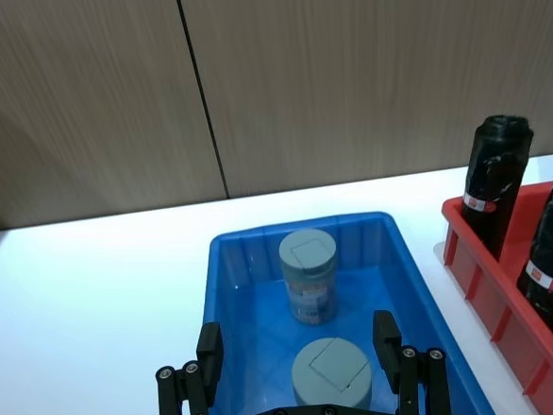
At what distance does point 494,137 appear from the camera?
0.930ft

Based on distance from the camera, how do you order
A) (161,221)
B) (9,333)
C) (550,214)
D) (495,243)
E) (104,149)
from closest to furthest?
(550,214)
(495,243)
(9,333)
(104,149)
(161,221)

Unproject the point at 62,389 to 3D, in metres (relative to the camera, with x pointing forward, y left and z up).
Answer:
(0.323, 0.186, -0.158)

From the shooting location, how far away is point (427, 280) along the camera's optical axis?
375 millimetres

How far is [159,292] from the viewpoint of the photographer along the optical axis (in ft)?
1.313

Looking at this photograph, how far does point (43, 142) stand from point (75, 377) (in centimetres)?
28.4

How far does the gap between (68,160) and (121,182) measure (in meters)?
0.068

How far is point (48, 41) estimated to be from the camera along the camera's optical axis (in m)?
0.393

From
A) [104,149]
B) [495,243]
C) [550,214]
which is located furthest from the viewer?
[104,149]

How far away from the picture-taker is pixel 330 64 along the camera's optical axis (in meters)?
0.433

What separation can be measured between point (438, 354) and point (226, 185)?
15.81 inches

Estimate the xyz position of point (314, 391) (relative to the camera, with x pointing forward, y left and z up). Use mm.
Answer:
(213, -22, -106)

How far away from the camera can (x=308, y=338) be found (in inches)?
13.02

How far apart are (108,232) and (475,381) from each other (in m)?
0.448

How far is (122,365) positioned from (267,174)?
0.289 meters

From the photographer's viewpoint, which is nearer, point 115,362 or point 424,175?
point 115,362

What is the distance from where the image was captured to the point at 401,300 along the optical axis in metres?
0.322

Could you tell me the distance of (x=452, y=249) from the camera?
1.206 ft

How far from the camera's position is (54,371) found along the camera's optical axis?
33.8 centimetres

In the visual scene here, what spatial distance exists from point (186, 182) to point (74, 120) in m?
0.153

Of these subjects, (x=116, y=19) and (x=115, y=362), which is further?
(x=116, y=19)

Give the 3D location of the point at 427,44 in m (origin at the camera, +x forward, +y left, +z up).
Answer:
(0.428, -0.176, 0.190)
